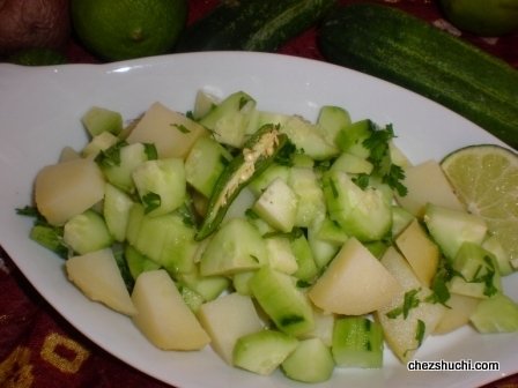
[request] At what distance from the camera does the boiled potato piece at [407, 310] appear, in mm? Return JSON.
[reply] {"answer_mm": 430}
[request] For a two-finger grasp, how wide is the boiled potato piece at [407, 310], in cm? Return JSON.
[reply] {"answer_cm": 3}
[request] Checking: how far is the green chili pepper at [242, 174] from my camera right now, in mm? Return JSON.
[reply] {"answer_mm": 434}
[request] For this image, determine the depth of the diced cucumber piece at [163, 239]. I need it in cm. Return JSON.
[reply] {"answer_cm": 43}
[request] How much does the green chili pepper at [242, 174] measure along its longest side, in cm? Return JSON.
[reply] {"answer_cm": 6}
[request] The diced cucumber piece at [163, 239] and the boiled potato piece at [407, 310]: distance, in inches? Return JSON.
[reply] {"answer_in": 5}
